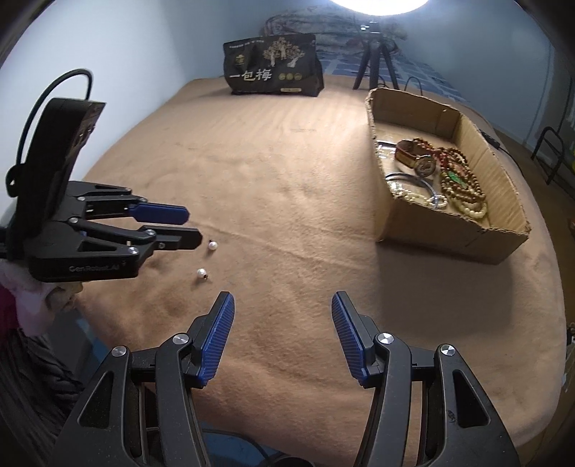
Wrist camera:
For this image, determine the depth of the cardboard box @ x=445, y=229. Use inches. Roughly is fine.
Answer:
About 5 inches
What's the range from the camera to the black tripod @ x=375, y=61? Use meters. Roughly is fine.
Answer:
About 0.31 meters
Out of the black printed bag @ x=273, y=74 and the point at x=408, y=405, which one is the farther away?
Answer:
The black printed bag @ x=273, y=74
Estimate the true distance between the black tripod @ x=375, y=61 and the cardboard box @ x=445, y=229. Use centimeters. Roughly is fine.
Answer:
About 39 centimeters
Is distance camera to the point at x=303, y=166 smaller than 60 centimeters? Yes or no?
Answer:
Yes
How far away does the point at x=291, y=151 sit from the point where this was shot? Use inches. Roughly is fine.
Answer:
About 11 inches
